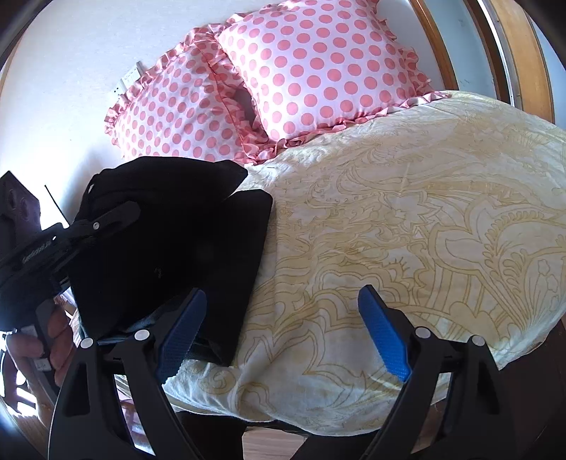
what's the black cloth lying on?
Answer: a bed
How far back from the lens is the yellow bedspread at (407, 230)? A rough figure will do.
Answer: 14 cm
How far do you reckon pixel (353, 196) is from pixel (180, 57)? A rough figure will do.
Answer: 59 cm
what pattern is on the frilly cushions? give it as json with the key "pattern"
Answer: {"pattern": "polka dots"}
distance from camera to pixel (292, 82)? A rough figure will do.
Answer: 37 cm
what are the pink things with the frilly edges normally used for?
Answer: resting your head on
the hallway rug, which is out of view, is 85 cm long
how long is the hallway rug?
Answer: the hallway rug is 85 cm long.
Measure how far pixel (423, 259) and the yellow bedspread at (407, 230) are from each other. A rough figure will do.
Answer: 3 cm
